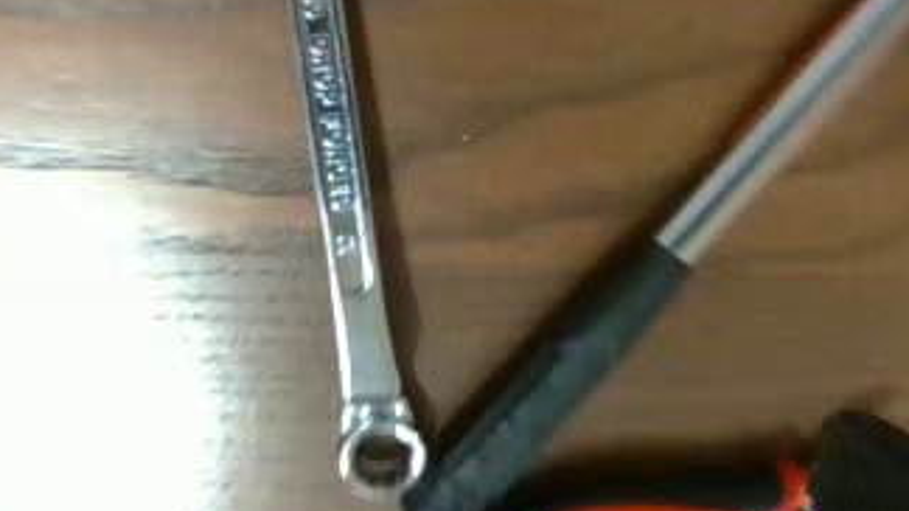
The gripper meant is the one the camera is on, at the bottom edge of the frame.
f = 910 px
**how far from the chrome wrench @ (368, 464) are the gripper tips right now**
Approximately 0.104 metres.

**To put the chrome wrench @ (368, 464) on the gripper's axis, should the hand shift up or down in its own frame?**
Down.

